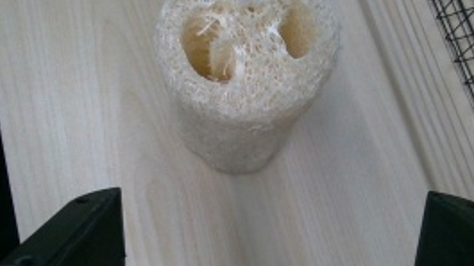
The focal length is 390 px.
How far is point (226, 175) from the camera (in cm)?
20.0
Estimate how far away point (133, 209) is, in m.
0.197
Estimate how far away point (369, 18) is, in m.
0.216
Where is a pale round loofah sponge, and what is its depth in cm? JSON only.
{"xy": [247, 29], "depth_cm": 12.8}
